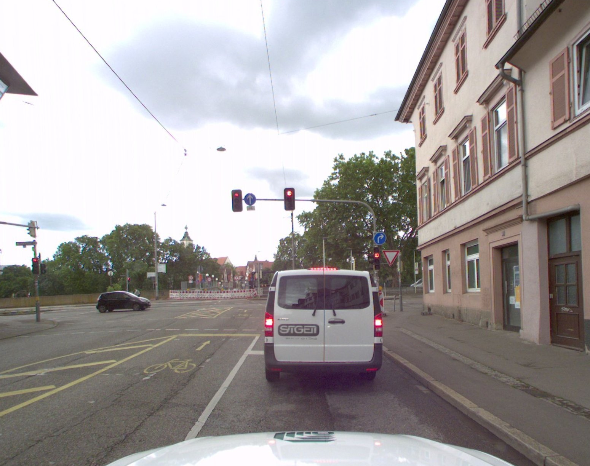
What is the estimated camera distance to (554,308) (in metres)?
8.65

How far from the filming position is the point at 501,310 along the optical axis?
1099cm

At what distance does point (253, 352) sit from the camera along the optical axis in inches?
338

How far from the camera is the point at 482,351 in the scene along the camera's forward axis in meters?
7.95

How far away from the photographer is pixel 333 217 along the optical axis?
42099 millimetres

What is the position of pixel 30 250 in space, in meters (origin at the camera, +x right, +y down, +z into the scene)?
(-12.59, 0.89, 17.81)

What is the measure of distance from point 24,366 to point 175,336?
14.3ft

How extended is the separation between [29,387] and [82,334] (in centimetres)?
782

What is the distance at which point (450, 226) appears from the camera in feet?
49.4

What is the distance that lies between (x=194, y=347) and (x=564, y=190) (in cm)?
945

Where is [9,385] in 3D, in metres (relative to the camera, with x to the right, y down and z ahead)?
(-4.75, 2.50, 5.87)

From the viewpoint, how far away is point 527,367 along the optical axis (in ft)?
21.0

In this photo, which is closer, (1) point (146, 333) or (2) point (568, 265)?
(2) point (568, 265)

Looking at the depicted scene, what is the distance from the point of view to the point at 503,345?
8.53 m

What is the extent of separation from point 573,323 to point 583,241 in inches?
75.8

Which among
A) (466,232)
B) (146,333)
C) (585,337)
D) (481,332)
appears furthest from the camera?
(466,232)

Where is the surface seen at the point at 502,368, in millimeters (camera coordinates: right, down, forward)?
(3813, 2452, 6441)

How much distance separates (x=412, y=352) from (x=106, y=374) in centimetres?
617

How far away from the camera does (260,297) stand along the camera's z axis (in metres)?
39.9

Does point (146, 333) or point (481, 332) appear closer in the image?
point (481, 332)

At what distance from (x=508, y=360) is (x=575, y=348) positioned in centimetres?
217

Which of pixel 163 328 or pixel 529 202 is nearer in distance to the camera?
pixel 529 202

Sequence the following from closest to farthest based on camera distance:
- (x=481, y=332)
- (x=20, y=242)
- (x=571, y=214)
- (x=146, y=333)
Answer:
(x=571, y=214), (x=481, y=332), (x=146, y=333), (x=20, y=242)
